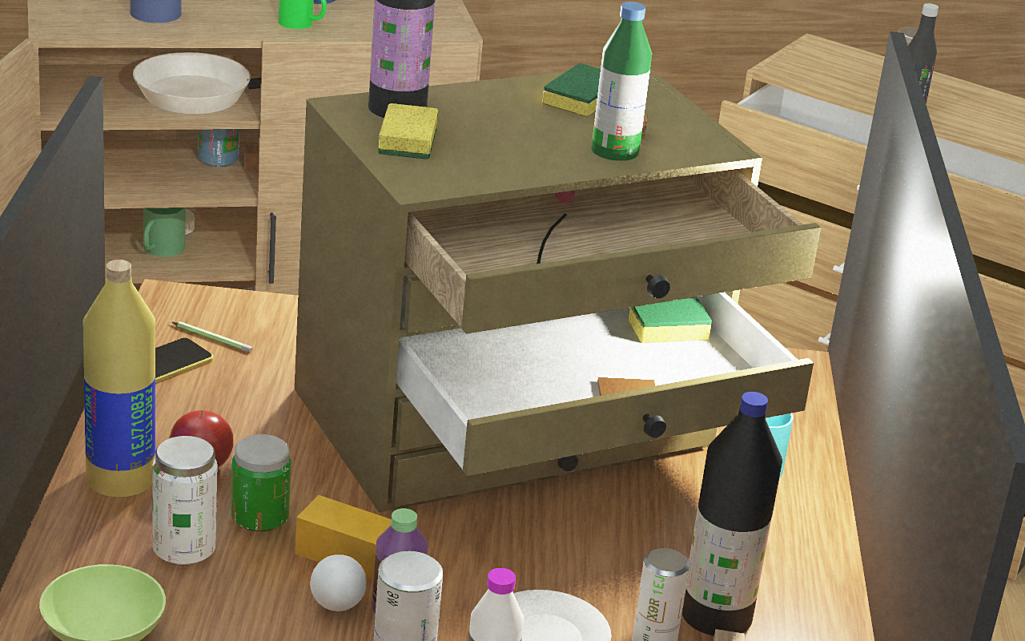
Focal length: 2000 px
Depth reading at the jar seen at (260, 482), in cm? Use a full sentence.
The jar seen at (260, 482) appears at a camera distance of 246 cm.

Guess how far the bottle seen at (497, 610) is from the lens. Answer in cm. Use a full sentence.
The distance from the camera to the bottle seen at (497, 610) is 216 cm.

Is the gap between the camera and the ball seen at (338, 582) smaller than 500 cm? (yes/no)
Yes.

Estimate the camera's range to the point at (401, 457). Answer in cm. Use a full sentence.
The point at (401, 457) appears at a camera distance of 253 cm.

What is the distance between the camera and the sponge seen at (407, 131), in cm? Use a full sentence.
Looking through the camera, the sponge seen at (407, 131) is about 247 cm away.

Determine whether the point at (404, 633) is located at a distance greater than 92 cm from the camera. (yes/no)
Yes.

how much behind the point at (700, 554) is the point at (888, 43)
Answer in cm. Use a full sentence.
The depth offset of the point at (888, 43) relative to the point at (700, 554) is 42 cm.

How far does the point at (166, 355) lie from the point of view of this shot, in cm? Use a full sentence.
The camera sees the point at (166, 355) at a depth of 284 cm.

